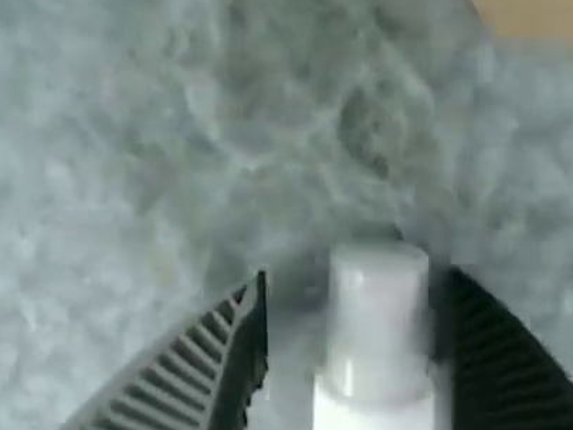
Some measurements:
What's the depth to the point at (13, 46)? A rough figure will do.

12 cm.

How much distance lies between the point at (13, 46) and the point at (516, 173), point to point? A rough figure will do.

9 cm.

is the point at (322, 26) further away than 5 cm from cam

Yes.

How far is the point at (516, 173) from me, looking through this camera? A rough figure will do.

12 cm.

